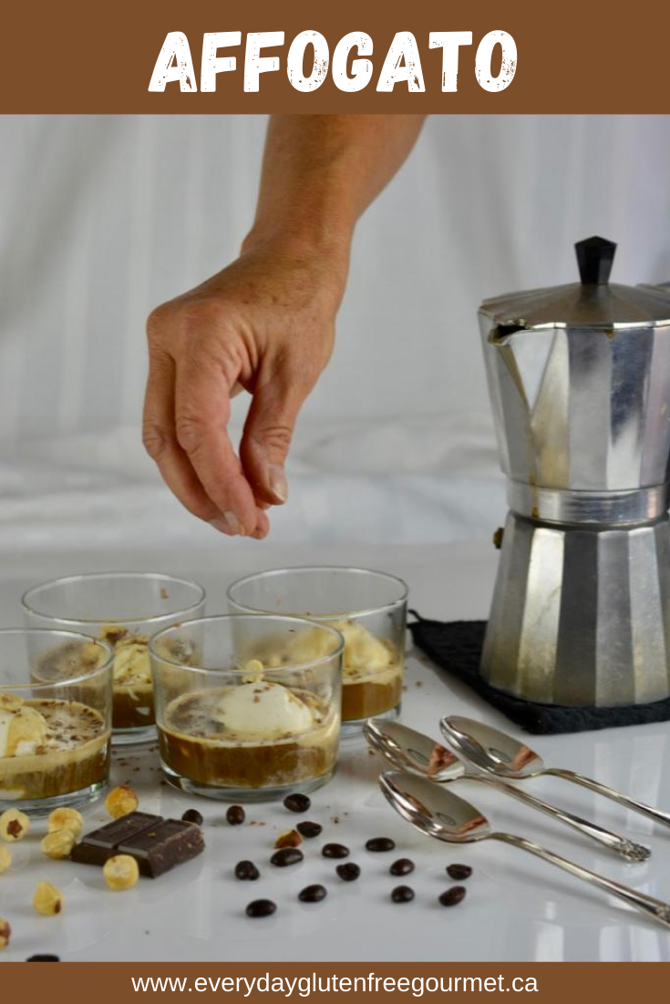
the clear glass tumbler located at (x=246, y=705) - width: 8.4 cm
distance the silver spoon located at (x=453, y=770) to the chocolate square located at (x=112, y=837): 16.5 cm
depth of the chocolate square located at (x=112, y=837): 91.7 cm
